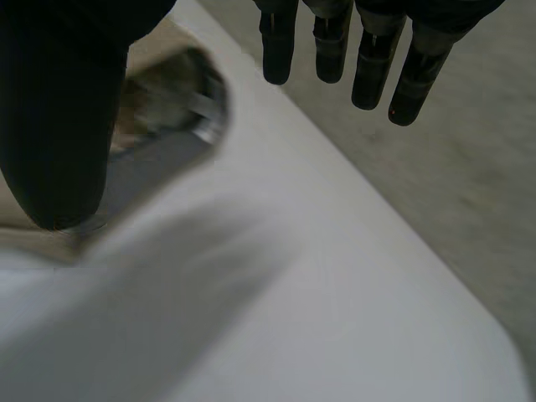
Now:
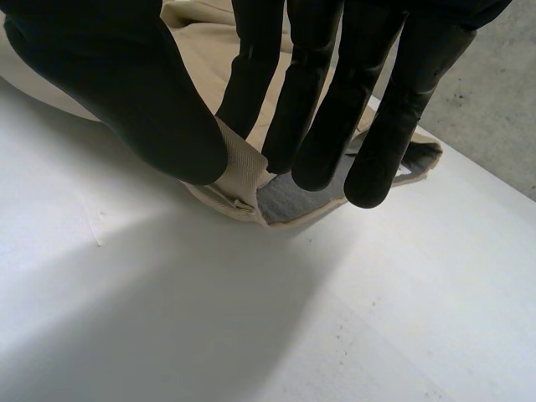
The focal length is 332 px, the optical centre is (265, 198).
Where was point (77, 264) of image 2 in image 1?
out of view
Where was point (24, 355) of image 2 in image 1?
out of view
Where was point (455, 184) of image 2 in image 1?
[342, 211]
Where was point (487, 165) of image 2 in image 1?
[388, 199]
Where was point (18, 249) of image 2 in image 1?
out of view
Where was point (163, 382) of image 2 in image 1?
out of view
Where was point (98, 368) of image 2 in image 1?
out of view
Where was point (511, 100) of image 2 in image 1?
[415, 147]
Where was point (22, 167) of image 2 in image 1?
out of view
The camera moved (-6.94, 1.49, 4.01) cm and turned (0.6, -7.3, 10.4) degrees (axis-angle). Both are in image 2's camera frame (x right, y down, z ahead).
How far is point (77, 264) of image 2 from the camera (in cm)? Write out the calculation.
Match in image 1: out of view, so can't triangulate
Depth by eye ≈ 12.4 cm
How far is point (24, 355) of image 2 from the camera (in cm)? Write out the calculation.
Match in image 1: out of view, so can't triangulate
Depth by eye ≈ 9.7 cm
